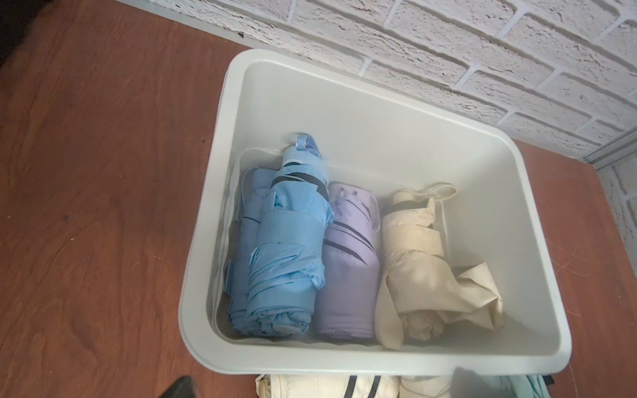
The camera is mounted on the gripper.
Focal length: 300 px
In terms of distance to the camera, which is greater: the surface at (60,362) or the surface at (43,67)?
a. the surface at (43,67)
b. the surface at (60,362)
a
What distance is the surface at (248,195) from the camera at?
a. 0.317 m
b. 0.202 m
a
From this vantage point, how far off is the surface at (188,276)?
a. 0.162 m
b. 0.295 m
a
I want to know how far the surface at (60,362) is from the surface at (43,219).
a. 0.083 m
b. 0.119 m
b
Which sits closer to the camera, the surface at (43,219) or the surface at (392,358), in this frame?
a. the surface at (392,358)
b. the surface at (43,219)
a
